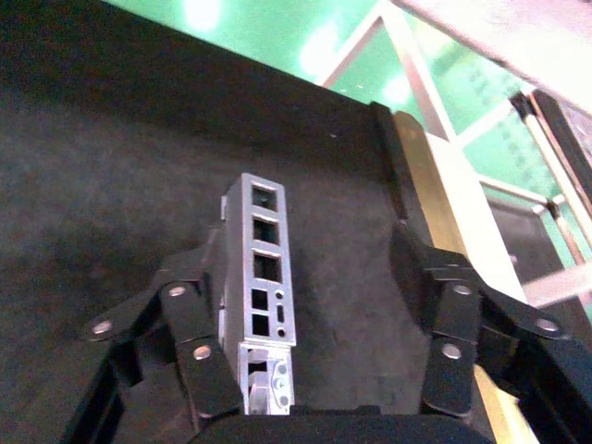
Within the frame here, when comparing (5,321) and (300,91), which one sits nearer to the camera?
(5,321)

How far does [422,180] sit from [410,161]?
19 mm

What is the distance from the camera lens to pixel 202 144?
219mm

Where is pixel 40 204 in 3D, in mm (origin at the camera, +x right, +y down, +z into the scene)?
(-102, -7, 157)

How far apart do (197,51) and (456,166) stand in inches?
14.10

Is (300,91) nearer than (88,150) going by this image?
No

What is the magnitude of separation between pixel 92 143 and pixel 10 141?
0.102 ft

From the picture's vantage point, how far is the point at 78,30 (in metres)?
0.200

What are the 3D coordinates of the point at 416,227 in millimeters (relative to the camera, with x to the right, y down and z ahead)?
(90, 4, 304)

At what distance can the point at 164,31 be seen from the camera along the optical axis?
9.25 inches

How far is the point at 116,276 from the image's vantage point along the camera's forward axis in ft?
0.540

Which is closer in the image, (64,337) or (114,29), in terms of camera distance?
(64,337)

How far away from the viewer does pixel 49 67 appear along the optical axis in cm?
18.3

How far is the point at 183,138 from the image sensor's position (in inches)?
8.38

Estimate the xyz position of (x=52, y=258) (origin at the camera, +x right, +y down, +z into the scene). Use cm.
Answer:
(-9.5, 1.4, 15.3)

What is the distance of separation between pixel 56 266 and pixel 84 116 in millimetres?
74

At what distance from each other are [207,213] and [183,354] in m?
0.119

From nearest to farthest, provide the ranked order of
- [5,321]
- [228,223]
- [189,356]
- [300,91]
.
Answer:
[189,356] → [5,321] → [228,223] → [300,91]

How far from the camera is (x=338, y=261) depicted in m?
0.248

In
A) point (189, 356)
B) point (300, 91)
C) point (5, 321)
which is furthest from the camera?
point (300, 91)

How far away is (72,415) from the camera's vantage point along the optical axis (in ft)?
0.249

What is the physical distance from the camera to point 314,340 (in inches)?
8.44

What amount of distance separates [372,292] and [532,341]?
0.157 metres
